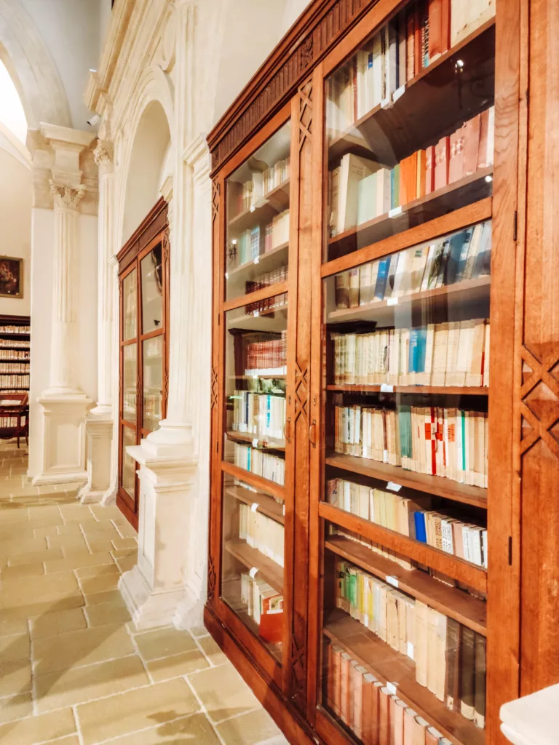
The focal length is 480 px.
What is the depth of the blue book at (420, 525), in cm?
138.1
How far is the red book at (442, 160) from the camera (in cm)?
137.4
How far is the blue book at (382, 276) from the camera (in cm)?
153.3
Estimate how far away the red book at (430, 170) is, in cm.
142.1
